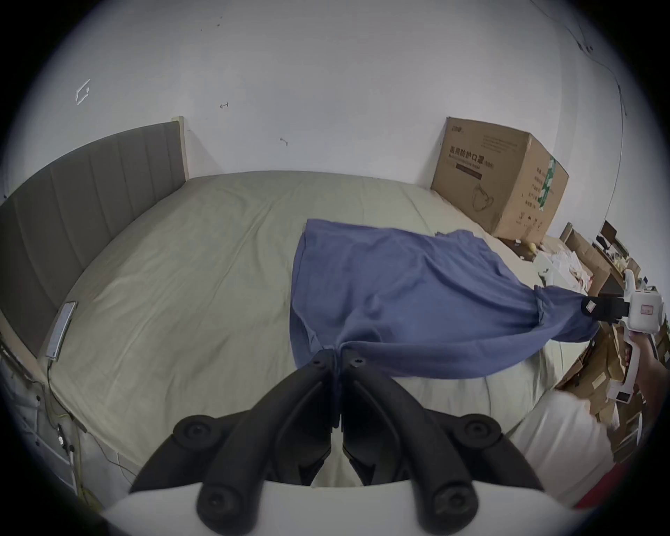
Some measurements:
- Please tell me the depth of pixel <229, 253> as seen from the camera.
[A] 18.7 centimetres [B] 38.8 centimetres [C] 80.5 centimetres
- B
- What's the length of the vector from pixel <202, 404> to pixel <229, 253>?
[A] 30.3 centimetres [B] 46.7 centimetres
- A
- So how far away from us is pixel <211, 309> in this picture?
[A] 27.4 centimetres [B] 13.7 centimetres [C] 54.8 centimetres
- A
